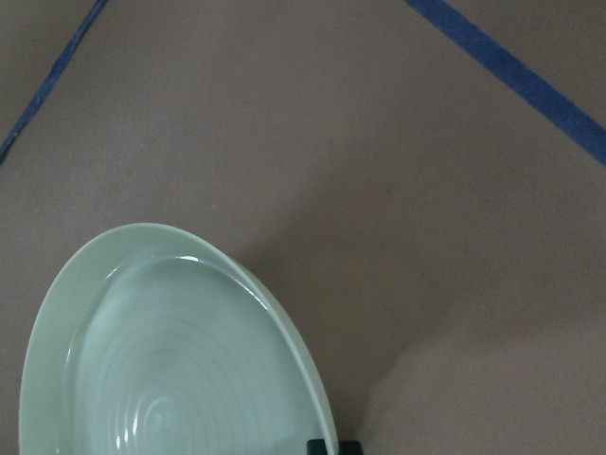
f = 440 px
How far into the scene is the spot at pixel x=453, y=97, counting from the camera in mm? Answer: 177 millimeters.
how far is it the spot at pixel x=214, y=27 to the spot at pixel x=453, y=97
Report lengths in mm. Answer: 124 millimeters.
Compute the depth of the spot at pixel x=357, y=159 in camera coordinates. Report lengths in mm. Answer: 190 millimeters.
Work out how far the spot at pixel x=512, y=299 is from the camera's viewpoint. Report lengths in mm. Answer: 165 millimeters.
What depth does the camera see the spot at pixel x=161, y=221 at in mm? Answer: 230 millimeters.
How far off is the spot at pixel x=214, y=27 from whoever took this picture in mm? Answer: 222 millimeters.
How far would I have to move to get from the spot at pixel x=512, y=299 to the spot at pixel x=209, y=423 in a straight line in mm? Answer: 138 millimeters.
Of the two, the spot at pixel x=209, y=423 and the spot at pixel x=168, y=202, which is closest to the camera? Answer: The spot at pixel x=209, y=423.
